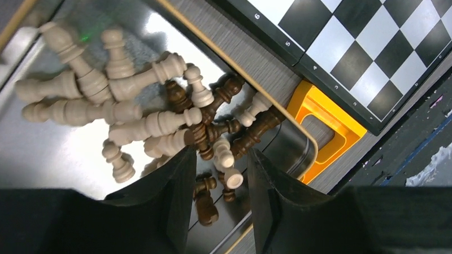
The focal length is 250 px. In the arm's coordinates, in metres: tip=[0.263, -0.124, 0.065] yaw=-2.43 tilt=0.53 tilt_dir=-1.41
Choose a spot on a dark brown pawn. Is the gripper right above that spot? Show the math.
Dark brown pawn: at (224, 93)
Spot straight below the gripper: (206, 127)
Gap right in the picture: about 0.015 m
Gap up in the picture: about 0.024 m
Picture right, in the arm's axes = (cos(yaw), sin(yaw)) = (cos(-2.43), sin(-2.43)) = (-0.757, -0.653)
Picture up, in the arm's axes = (-sin(yaw), cos(yaw)) = (0.653, -0.757)
Move = gap right * picture right + gap up * picture up = 0.015 * (-0.757, -0.653) + 0.024 * (0.653, -0.757) = (0.004, -0.028) m
Goal = tip + move = (0.263, -0.124) + (0.004, -0.028) = (0.267, -0.152) m
Length of the move = sqrt(0.004^2 + (-0.028)^2) = 0.028 m
Lined up (within 0.02 m)? 0.028 >= 0.02, so no
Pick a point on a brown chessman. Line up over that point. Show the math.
Brown chessman: at (207, 211)
Spot straight below the gripper: (206, 127)
Gap right in the picture: about -0.003 m
Gap up in the picture: about -0.068 m
Picture right, in the arm's axes = (cos(yaw), sin(yaw)) = (cos(-2.43), sin(-2.43)) = (-0.757, -0.653)
Picture up, in the arm's axes = (-sin(yaw), cos(yaw)) = (0.653, -0.757)
Move = gap right * picture right + gap up * picture up = -0.003 * (-0.757, -0.653) + (-0.068) * (0.653, -0.757) = (-0.042, 0.053) m
Goal = tip + move = (0.263, -0.124) + (-0.042, 0.053) = (0.221, -0.071) m
Length of the move = sqrt((-0.042)^2 + 0.053^2) = 0.068 m
Lined up before the move (within 0.02 m)? 0.068 >= 0.02, so no
